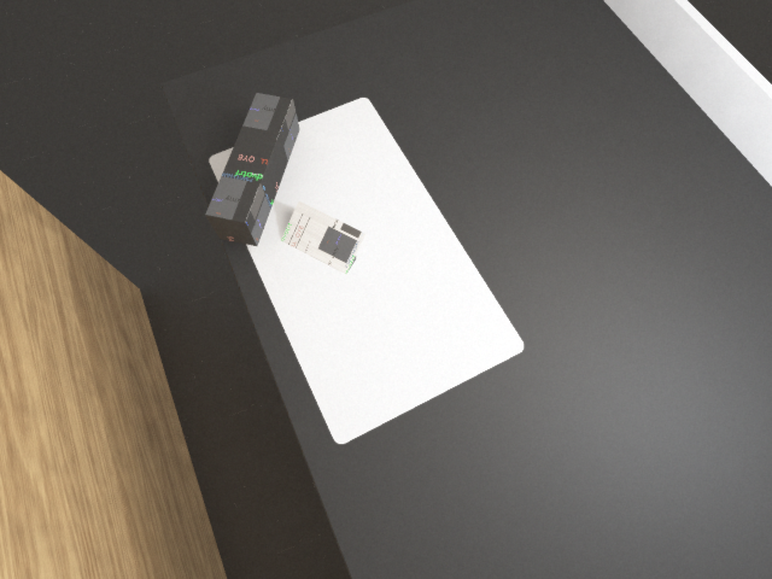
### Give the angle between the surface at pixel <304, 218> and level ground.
26 deg

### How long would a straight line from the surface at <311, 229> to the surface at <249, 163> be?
14.4 centimetres

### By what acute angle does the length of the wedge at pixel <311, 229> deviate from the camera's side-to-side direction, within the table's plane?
29 deg

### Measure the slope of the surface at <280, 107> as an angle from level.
0 deg

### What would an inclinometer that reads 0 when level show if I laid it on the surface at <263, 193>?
89 deg

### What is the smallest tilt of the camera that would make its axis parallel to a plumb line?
23 deg

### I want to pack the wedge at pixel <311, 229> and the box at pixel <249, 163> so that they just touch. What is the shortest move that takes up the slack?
3.4 centimetres

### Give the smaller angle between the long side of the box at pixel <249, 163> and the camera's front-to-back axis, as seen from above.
12 deg

